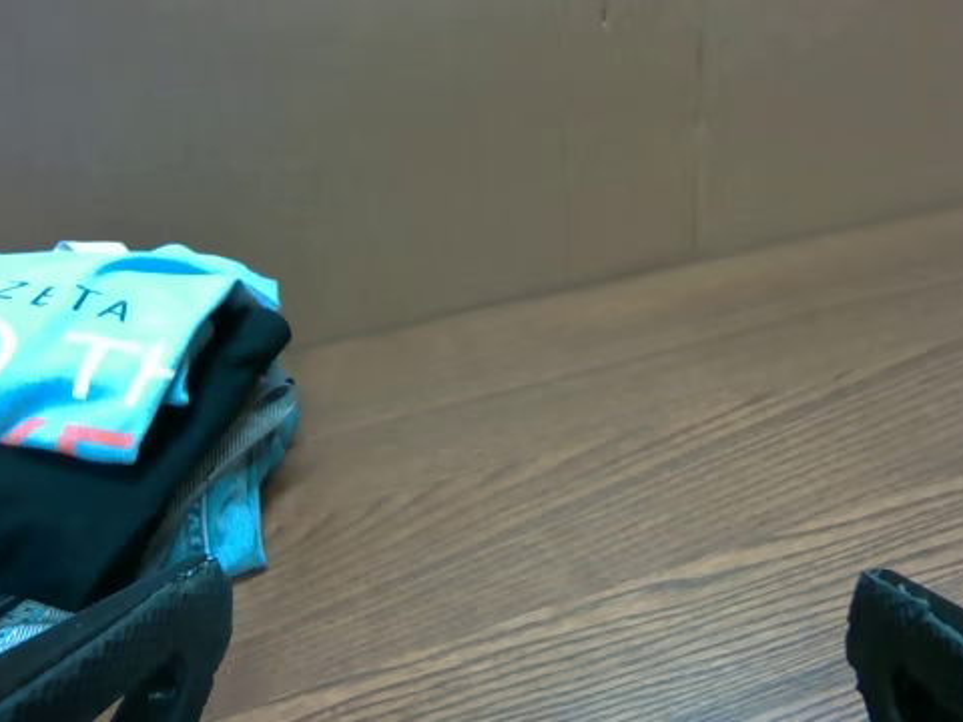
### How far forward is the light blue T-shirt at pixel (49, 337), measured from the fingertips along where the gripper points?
around 19 centimeters

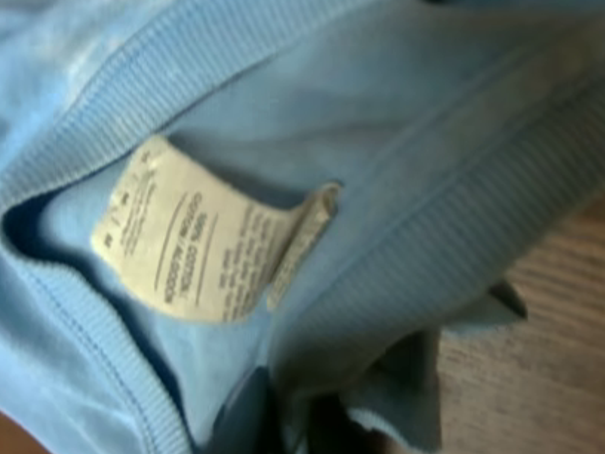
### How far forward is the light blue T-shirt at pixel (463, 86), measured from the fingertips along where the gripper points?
around 3 centimeters

